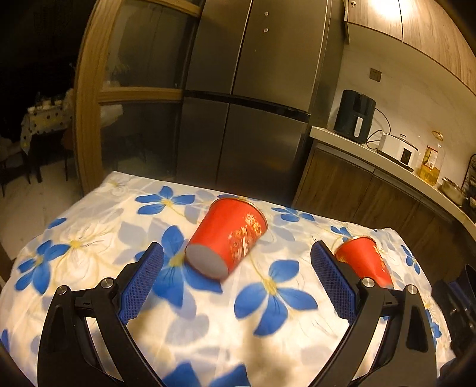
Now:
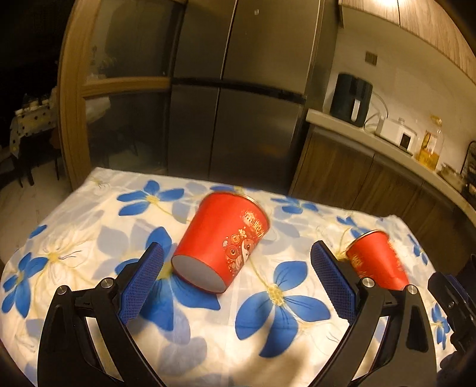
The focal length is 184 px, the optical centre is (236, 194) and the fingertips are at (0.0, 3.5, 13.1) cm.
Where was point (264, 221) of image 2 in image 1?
[263, 223]
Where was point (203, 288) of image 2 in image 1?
[209, 275]
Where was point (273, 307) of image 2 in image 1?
[267, 295]
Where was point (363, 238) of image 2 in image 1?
[349, 243]
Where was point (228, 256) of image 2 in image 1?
[231, 247]
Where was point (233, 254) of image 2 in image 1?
[236, 246]
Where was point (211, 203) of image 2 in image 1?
[218, 206]
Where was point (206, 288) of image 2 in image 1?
[211, 275]
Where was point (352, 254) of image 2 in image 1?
[339, 256]
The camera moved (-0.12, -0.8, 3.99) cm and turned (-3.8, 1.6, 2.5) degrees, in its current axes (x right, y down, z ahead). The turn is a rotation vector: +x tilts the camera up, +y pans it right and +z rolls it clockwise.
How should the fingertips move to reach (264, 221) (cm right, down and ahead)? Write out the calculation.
In image 1: (263, 223)
Lens distortion: small
Without the rotation = (263, 223) rotated by (3.8, -1.6, -2.5) degrees = (259, 209)
Parallax in y = 209 - 221 = -12 px
Pixels from centre = 209 - 194 = 15 px
Depth = (focal length * move down - pixels from centre * move ahead) / parallax = (184 * (-0.8) - 15 * 3.99) / (-12) = (-147.2 - 59.85) / (-12) = -207.05 / (-12) = 17.3 cm
Right of the camera = (x - centre x) * depth / focal length = (264 - 236) * 17.3 / 184 = 2.6 cm
Down from the camera = (y - centre y) * depth / focal length = (221 - 194) * 17.3 / 184 = 2.5 cm
From the fingertips = (right, down, depth) - fingertips = (2.6, 2.5, 17.3) - (0.0, 3.5, 13.1) = (2.6, -1.0, 4.2) cm
Between the fingers? no
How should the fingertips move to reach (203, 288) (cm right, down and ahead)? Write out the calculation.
In image 1: (209, 275)
Lens distortion: too large to triangulate
Depth ~ 14.3 cm
Right of the camera ~ -2.9 cm
Down from the camera ~ 8.2 cm
From the fingertips = (right, down, depth) - fingertips = (-2.9, 8.2, 14.3) - (0.0, 3.5, 13.1) = (-2.9, 4.7, 1.2) cm
Between the fingers? no
